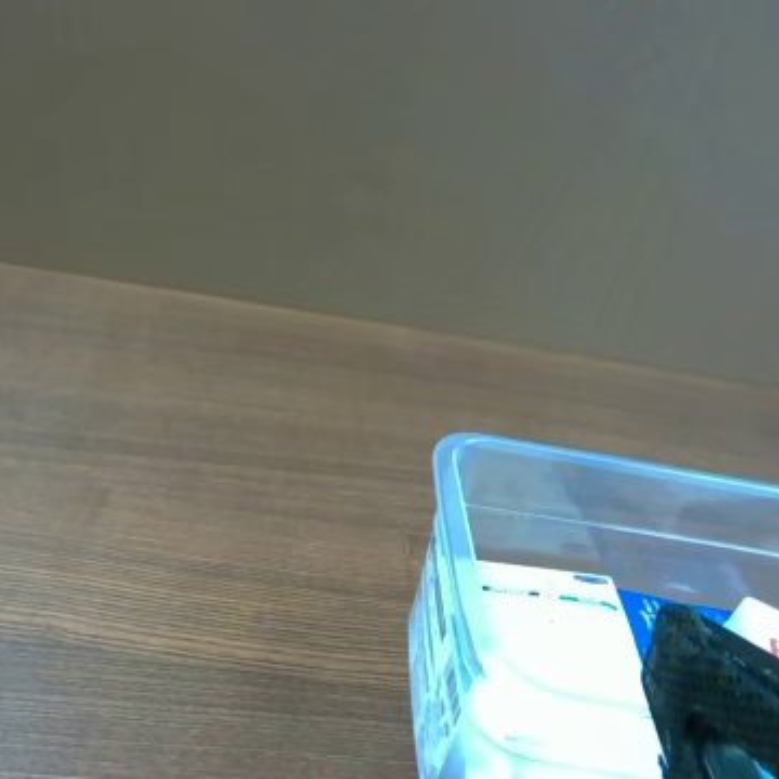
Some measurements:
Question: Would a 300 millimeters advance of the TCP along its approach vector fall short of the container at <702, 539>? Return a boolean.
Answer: false

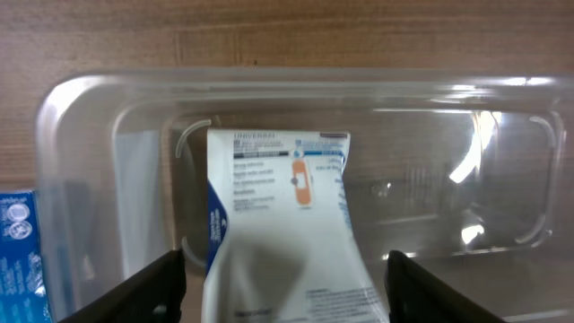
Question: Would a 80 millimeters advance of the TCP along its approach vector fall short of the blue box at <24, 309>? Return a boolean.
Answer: false

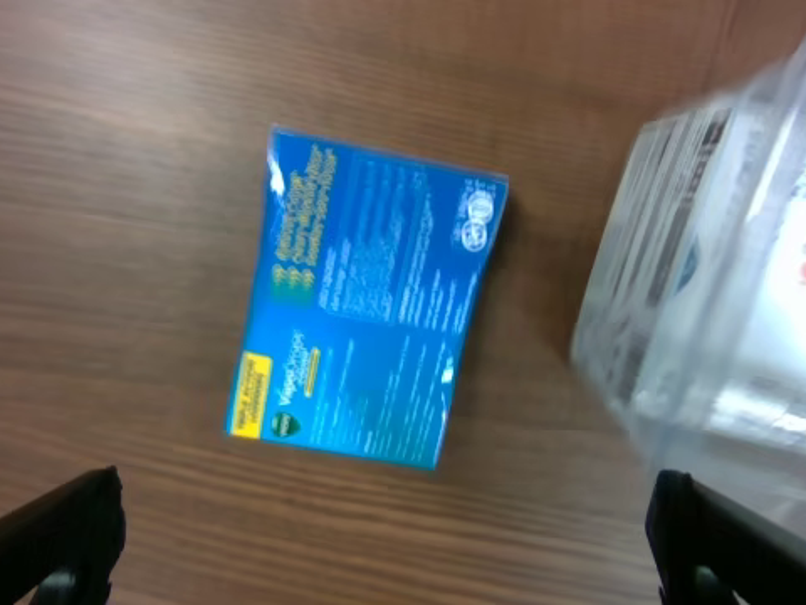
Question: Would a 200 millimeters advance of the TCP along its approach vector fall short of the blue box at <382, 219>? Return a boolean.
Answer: false

